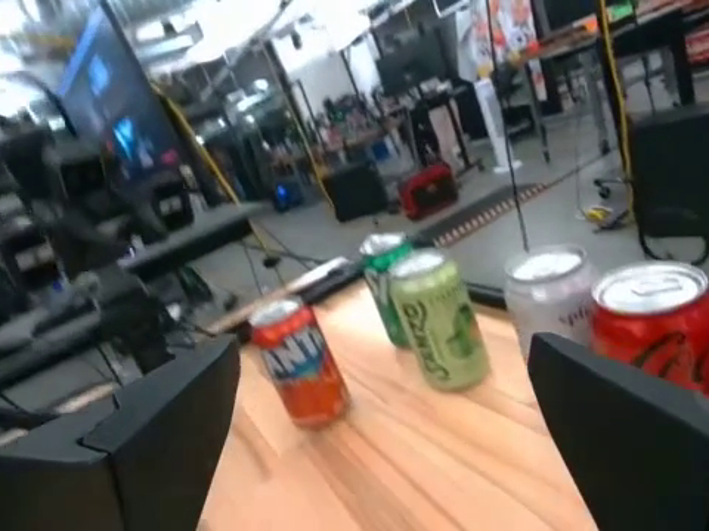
Question: how far is the silver-topped can located at x=550, y=278 away from the gripper tips
A: 24.2 cm
B: 49.4 cm
Answer: A

Question: Measure the gap from the fingertips to the green can located at x=429, y=292.
A: 30.7 cm
B: 14.2 cm
Answer: A

Question: how far till the fingertips are even with the red can located at x=662, y=317
A: 11.9 cm
B: 7.6 cm
C: 29.0 cm
D: 18.5 cm
Answer: A

Question: How far must the arm move sideways so the gripper is aligned with the red can located at x=662, y=317?
A: 14.8 cm to the right
B: 14.8 cm to the left
Answer: A

